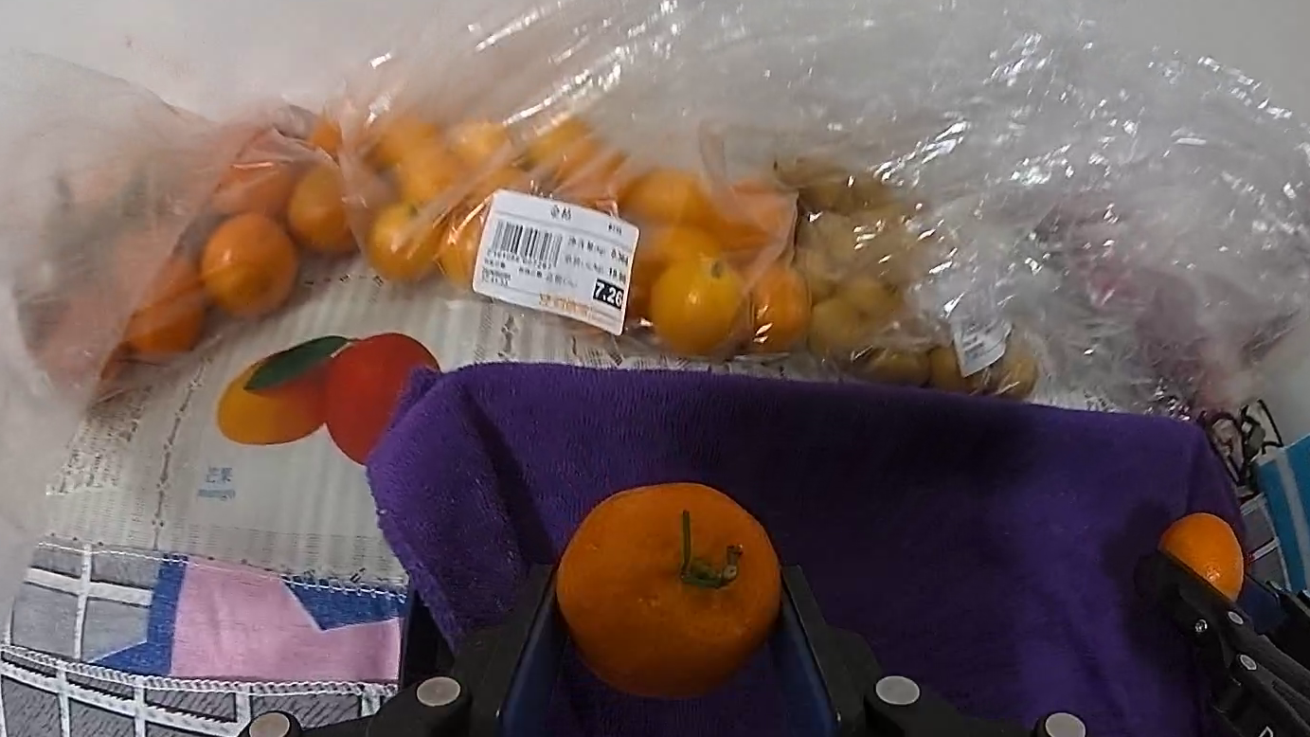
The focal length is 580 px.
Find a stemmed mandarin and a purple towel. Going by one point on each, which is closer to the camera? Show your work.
Stemmed mandarin: at (669, 602), depth ≈ 9.5 cm
Purple towel: at (866, 495), depth ≈ 17.3 cm
Compare the depths: 9.5 < 17.3
Closer: stemmed mandarin
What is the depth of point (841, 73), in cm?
16.6
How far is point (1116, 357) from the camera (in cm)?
20.8
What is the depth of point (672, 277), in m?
0.180
